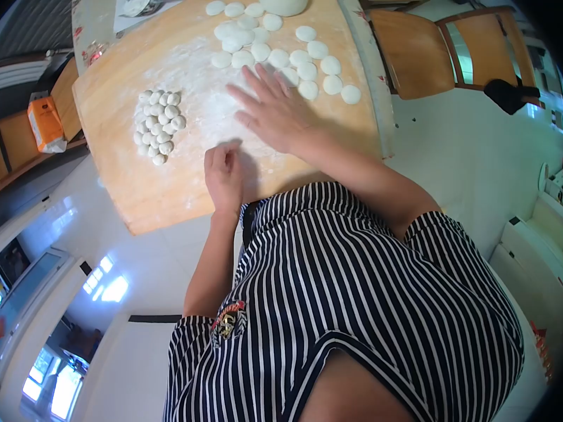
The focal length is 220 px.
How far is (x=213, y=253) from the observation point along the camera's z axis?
37.0 cm

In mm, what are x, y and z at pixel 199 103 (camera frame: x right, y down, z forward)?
(-165, -224, 384)

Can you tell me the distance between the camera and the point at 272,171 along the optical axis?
45.9 centimetres

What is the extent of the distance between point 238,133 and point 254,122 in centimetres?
9.8

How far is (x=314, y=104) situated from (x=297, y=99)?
3.8 cm

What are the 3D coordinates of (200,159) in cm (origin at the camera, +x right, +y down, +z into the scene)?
(-17.7, -11.6, 44.2)

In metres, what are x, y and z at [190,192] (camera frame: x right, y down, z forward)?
(-0.211, -0.045, 0.474)

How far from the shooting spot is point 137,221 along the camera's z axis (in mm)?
504

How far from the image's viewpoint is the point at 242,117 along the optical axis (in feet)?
1.078

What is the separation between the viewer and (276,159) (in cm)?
45.0

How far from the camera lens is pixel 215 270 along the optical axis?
1.165ft

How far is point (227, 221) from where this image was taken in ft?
1.265

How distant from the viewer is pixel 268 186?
471 millimetres

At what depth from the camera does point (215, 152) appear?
38.2cm

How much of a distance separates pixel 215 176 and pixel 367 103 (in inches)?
13.61
